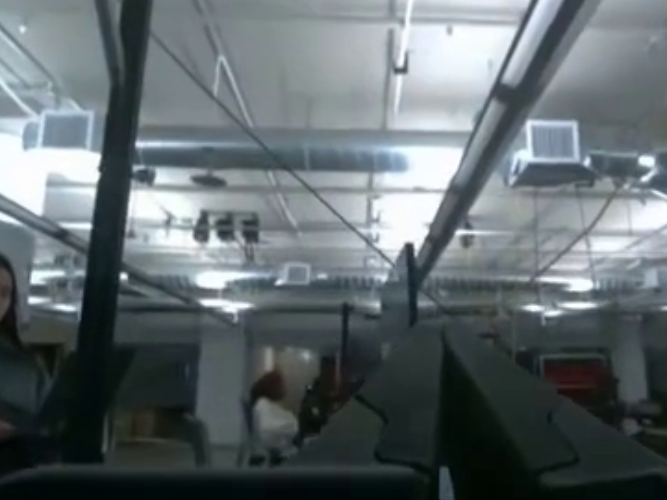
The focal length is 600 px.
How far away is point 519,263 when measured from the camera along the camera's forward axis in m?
4.655

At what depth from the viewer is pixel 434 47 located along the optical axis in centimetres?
300.9

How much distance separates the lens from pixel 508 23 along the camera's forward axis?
9.224ft

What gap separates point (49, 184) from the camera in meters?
4.158

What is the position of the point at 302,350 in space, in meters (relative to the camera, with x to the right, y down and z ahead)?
(-0.215, 0.749, 4.516)

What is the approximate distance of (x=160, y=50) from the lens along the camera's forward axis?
3130 millimetres

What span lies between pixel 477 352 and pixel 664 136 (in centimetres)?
409.8

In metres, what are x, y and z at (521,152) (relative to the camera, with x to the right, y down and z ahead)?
(1.103, -0.569, 3.431)

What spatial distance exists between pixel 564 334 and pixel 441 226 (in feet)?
4.191

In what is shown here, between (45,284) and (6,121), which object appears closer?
(6,121)

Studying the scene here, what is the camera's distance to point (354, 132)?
3525 mm

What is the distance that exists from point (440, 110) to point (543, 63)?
3.504 ft

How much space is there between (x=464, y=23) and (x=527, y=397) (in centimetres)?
302.8

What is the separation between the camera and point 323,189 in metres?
4.460

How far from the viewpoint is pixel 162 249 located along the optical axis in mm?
4654

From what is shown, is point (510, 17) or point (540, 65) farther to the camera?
point (510, 17)

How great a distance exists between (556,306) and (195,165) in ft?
9.400

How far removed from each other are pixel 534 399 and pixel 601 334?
15.947 ft

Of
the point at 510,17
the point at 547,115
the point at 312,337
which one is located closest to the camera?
the point at 510,17

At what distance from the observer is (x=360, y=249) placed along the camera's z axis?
189.11 inches

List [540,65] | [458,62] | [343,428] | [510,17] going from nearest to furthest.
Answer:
[343,428]
[540,65]
[510,17]
[458,62]

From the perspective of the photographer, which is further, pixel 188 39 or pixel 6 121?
pixel 6 121

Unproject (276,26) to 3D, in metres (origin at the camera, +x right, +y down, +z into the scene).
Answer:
(-0.269, -1.091, 2.950)
